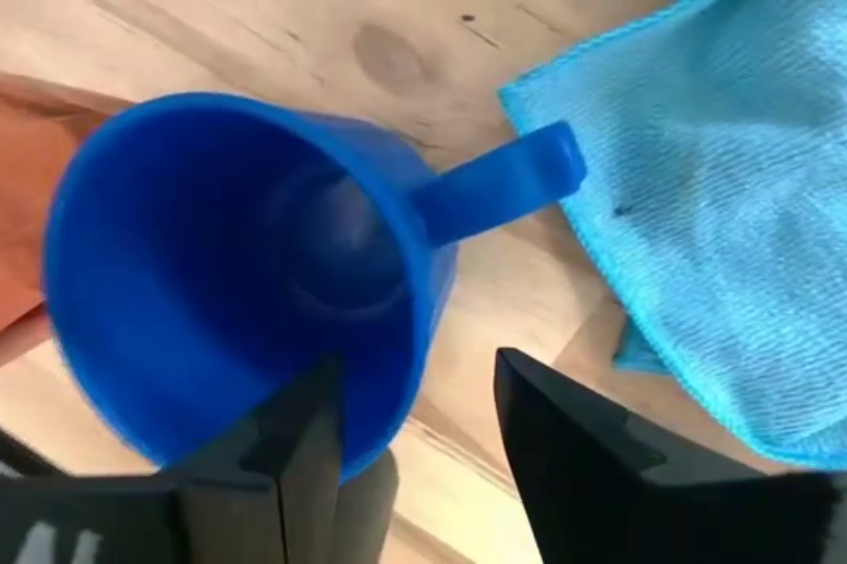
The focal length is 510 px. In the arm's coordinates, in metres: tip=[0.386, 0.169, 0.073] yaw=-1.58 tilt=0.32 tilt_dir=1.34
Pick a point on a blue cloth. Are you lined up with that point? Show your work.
Blue cloth: at (745, 221)
Spot straight below the gripper: (427, 369)
Gap right in the picture ~ 0.077 m
Gap up in the picture ~ 0.024 m
Picture right, in the arm's axes = (cos(yaw), sin(yaw)) = (cos(-1.58), sin(-1.58)) = (-0.009, -1.000)
Picture up, in the arm's axes = (-sin(yaw), cos(yaw)) = (1.000, -0.009)
Move = gap right * picture right + gap up * picture up = 0.077 * (-0.009, -1.000) + 0.024 * (1.000, -0.009) = (0.023, -0.077) m
Goal = tip + move = (0.386, 0.169) + (0.023, -0.077) = (0.409, 0.092) m
Distance to move = sqrt(0.023**2 + (-0.077)**2) = 0.080 m
Lined up (within 0.02 m)? 0.080 >= 0.02, so no
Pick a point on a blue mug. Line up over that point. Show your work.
Blue mug: at (236, 273)
Spot straight below the gripper: (427, 369)
Gap right in the picture ~ -0.075 m
Gap up in the picture ~ 0.003 m
Picture right, in the arm's axes = (cos(yaw), sin(yaw)) = (cos(-1.58), sin(-1.58)) = (-0.009, -1.000)
Picture up, in the arm's axes = (-sin(yaw), cos(yaw)) = (1.000, -0.009)
Move = gap right * picture right + gap up * picture up = -0.075 * (-0.009, -1.000) + 0.003 * (1.000, -0.009) = (0.004, 0.075) m
Goal = tip + move = (0.386, 0.169) + (0.004, 0.075) = (0.390, 0.244) m
Distance to move = sqrt(0.004**2 + 0.075**2) = 0.075 m
Already lined up (within 0.02 m)? 0.075 >= 0.02, so no
